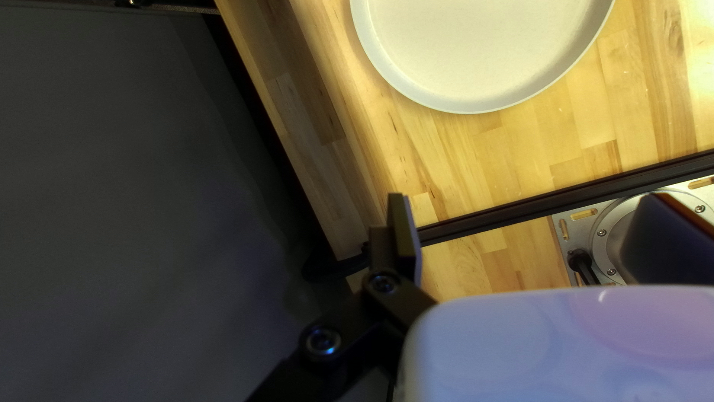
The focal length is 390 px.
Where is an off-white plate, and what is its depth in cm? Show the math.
Pixel: (469, 55)
Edges: (368, 56), (581, 56)
Span in the image = 581 − 368 = 213 px
True span ≈ 21.4 cm
Distance from the camera = focal length × true span ÷ span in the image = 390 × 21.4 ÷ 213 = 39.2 cm
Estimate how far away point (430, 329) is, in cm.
7.3
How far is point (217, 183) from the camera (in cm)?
53.3
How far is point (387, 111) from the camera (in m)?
0.461
